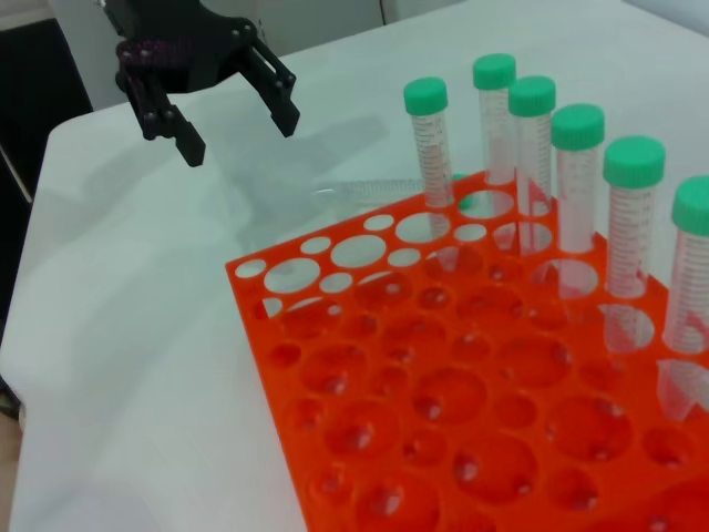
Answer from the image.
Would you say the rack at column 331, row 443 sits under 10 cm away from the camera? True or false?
False
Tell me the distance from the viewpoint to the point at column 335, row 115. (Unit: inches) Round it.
From the lens, the point at column 335, row 115 is about 24 in away.
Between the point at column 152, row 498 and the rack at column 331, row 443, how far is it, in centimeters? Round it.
The vector from the rack at column 331, row 443 to the point at column 152, row 498 has a length of 12 cm.
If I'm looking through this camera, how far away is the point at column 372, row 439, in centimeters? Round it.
The camera is separated from the point at column 372, row 439 by 27 cm.
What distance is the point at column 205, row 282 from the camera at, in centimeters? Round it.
The point at column 205, row 282 appears at a camera distance of 45 cm.
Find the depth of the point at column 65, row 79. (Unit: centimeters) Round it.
The z-distance from the camera to the point at column 65, row 79 is 131 cm.
